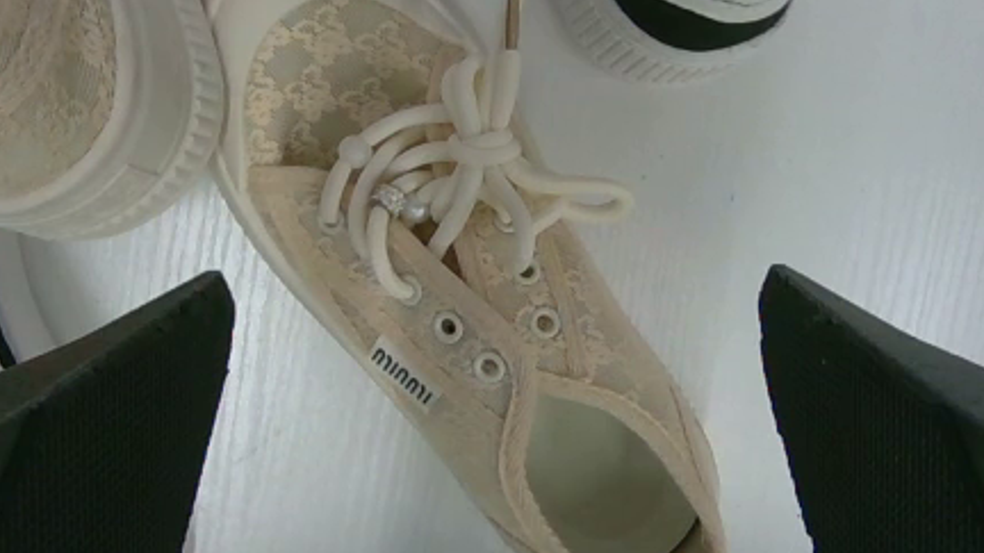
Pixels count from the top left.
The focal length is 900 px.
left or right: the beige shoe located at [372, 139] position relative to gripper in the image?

Left.

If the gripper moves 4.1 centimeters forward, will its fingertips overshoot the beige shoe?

No.

